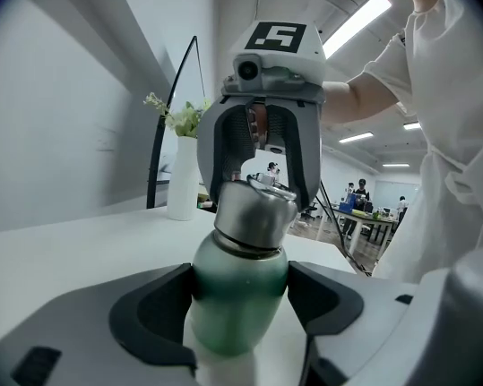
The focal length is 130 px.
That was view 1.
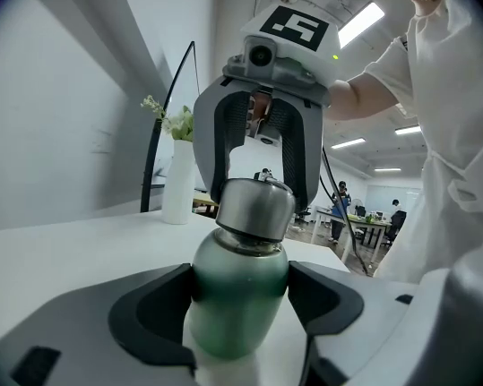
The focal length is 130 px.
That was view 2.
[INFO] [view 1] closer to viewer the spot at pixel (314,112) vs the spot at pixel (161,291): The spot at pixel (161,291)
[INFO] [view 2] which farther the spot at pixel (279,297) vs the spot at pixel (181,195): The spot at pixel (181,195)
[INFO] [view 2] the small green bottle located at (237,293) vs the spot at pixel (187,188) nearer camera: The small green bottle located at (237,293)
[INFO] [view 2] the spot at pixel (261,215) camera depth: 8 centimeters
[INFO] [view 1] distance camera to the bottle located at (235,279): 8 centimeters
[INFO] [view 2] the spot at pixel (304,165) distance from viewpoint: 10 centimeters
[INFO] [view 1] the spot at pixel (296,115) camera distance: 10 centimeters
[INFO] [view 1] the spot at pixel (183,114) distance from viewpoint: 33 centimeters
